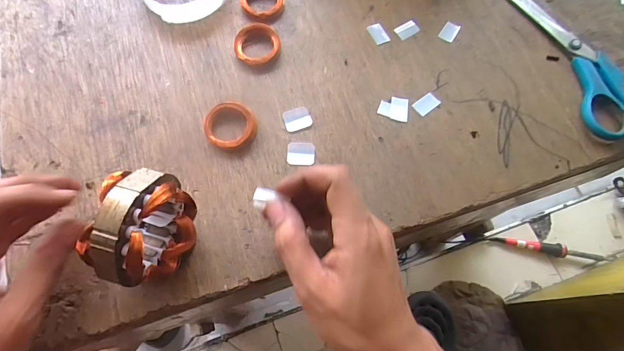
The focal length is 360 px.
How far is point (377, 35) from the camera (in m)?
0.36
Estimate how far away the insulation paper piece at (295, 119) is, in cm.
33.1
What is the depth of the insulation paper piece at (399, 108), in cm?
33.9
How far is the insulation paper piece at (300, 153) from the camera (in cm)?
31.9
